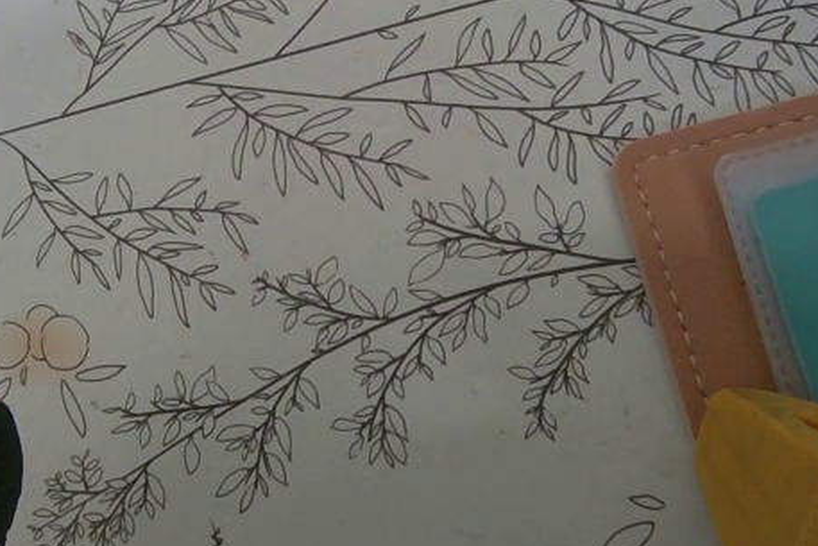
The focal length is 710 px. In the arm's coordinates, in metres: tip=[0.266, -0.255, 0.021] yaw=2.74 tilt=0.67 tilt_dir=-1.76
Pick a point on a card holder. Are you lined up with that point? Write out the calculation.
Card holder: pixel (668, 176)
Spot straight below the gripper: (371, 416)
Offset right in the image ~ 0.046 m
Offset up in the image ~ 0.035 m
Image right, in the arm's axes = (cos(yaw), sin(yaw)) = (cos(2.74), sin(2.74)) = (-0.920, 0.391)
Image up, in the arm's axes = (-sin(yaw), cos(yaw)) = (-0.391, -0.920)
Move = offset right * image right + offset up * image up = 0.046 * (-0.920, 0.391) + 0.035 * (-0.391, -0.920) = (-0.056, -0.014) m
New position = tip + move = (0.266, -0.255) + (-0.056, -0.014) = (0.210, -0.269) m
Length of the move = sqrt((-0.056)**2 + (-0.014)**2) = 0.058 m
Lined up (within 0.02 m)? 0.058 >= 0.02, so no
